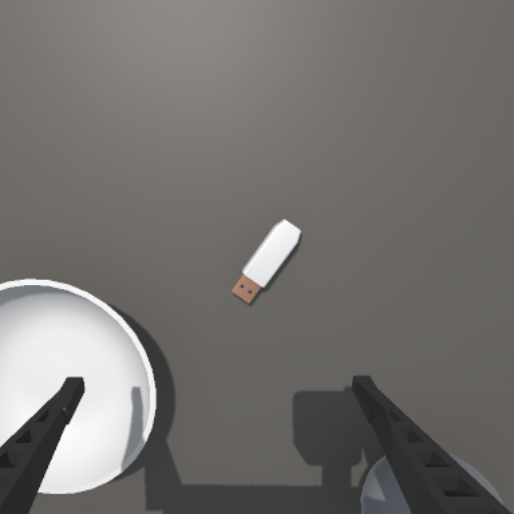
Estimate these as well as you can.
(1) If the gripper moves 4 cm in the direction it points, is it still short of the bowl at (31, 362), or not?
Solution: Yes
(2) If the jaws kept going straight ahead, would they pass within 1.8 cm of the plug?
Solution: No
(3) How far is the spot at (121, 79) from the end of the gripper fingers, in cm? Just the number.
Solution: 16.1
(4) find the forward offset of the spot at (293, 55) from the fingertips along the gripper's axis
Report lengths in cm. Just the number.
Solution: 8.6
(5) Would the hand remain short of the plug following a 12 cm forward move along its axis?
Solution: No
(6) Is the spot at (11, 233) beyond where the jaws end up after a 4 cm advance along their pointing direction?
Solution: Yes
(7) Test item: indicate whether the spot at (293, 55) is located left or right of the gripper.
Solution: right
(8) Could you tell me the side and height adjustment to line the gripper up with the spot at (11, 233), in cm? Just the number. Positive means right and down.
Solution: [-11.8, -4.0]
